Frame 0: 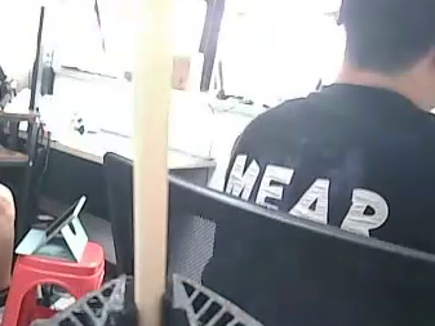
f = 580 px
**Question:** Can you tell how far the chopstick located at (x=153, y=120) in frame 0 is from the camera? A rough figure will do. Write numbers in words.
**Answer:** eleven centimetres

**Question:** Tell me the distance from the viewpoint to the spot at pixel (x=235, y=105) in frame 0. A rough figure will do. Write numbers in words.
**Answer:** two hundred twenty-five centimetres

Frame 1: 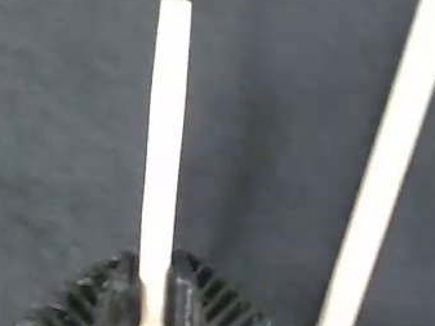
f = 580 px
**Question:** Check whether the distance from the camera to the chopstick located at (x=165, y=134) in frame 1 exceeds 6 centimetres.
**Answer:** yes

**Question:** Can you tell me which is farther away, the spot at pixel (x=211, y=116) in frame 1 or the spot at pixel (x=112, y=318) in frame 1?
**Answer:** the spot at pixel (x=211, y=116) in frame 1

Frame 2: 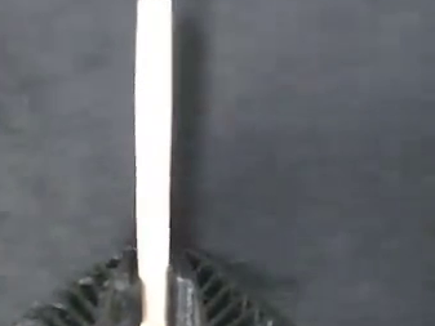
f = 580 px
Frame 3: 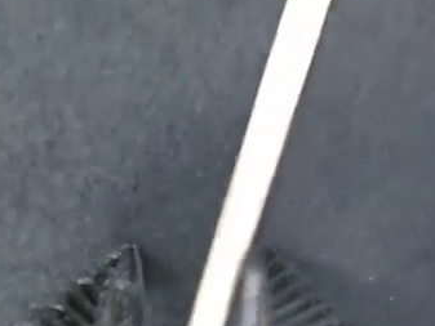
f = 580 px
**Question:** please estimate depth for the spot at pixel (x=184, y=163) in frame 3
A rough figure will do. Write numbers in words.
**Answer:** twelve centimetres

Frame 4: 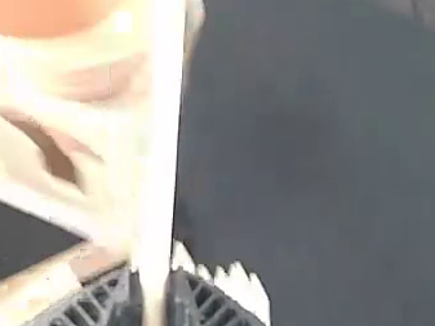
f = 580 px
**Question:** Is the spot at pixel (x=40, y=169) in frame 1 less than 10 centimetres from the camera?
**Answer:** no

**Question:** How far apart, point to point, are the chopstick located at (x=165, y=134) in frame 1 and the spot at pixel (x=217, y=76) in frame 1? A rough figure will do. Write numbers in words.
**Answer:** three centimetres

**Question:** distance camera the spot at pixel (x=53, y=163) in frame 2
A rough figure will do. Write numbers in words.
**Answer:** twelve centimetres

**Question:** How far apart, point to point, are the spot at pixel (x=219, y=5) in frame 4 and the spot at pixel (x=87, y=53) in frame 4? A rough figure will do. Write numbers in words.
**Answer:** twenty-two centimetres

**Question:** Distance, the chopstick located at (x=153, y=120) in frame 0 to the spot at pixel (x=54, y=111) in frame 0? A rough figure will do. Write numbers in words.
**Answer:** two hundred thirty-four centimetres

